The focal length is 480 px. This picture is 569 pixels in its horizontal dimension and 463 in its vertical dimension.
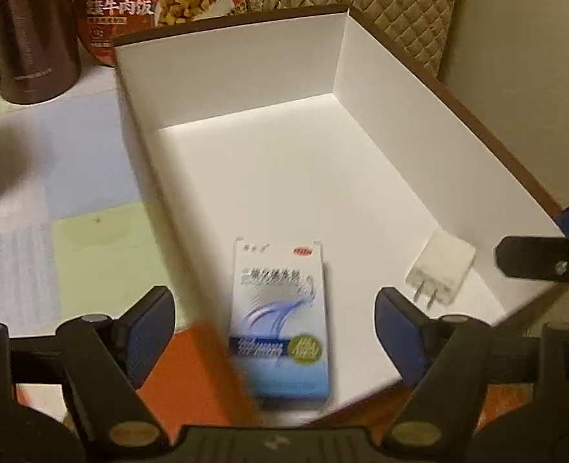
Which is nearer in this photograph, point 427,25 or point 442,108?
point 442,108

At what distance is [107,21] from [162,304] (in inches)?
18.69

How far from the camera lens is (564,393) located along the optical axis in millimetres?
66

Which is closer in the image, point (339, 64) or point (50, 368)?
point (50, 368)

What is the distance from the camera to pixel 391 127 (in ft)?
1.488

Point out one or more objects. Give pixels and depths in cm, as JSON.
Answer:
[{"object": "red meal tub", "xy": [161, 4], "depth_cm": 48.4}, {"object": "medicine carton", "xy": [281, 329], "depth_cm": 30.8}, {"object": "white plug adapter", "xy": [440, 271], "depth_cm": 37.0}, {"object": "white box", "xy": [425, 130], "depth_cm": 40.7}, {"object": "brown flask", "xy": [25, 11], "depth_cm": 40.2}]

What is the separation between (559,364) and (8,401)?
0.305 ft

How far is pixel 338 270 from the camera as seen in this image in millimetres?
391

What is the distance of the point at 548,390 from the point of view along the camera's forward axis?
68 millimetres

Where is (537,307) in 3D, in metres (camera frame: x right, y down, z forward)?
(0.153, 0.049, 0.262)

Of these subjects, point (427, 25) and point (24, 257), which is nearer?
point (24, 257)

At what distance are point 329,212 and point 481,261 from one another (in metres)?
0.141

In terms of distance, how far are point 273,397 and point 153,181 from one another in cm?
15.1

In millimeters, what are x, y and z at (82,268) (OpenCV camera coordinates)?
(-162, 33, 366)

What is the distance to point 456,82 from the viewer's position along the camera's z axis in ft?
2.956

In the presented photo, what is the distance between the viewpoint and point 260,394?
0.282m

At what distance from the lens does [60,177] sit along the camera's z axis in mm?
418

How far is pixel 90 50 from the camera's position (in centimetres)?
51.1
